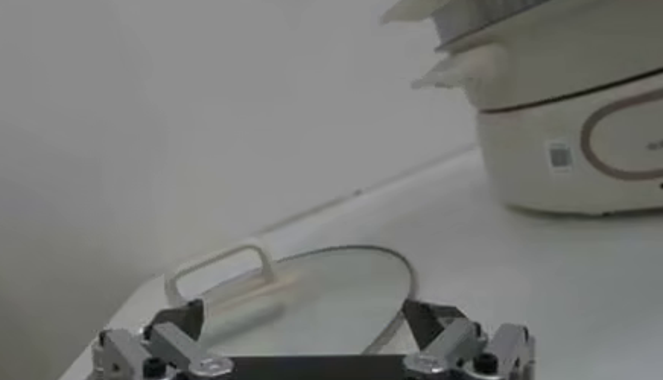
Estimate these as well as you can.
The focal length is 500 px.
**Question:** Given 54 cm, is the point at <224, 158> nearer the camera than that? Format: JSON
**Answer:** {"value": false}

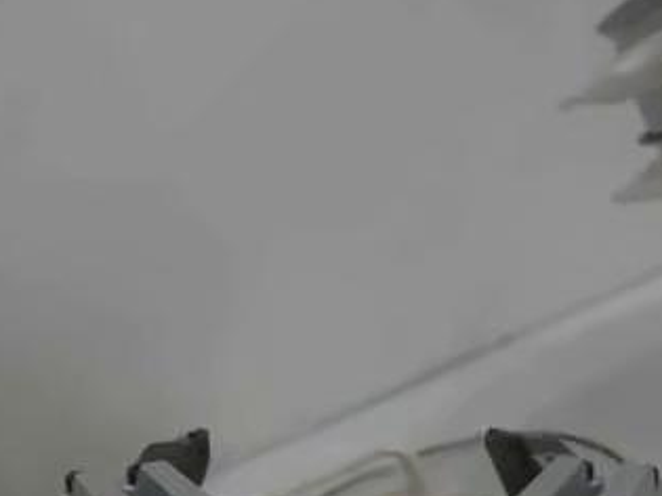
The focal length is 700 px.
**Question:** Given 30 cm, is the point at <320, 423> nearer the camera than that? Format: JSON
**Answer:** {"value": false}

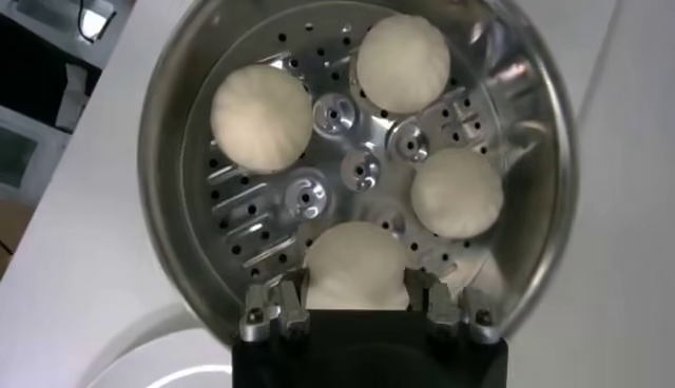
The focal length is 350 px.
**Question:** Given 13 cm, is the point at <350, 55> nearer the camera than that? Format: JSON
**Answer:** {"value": false}

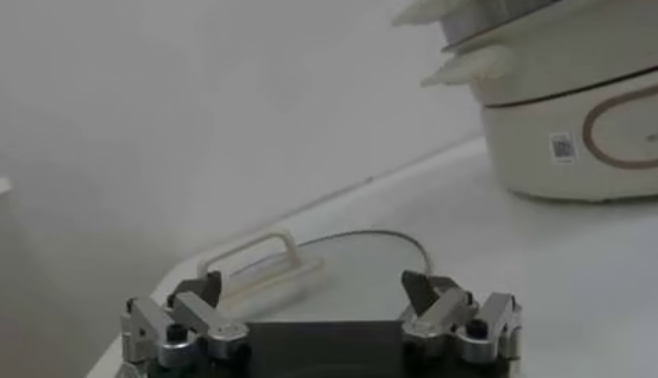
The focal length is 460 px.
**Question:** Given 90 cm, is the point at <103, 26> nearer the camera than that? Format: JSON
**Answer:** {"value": true}

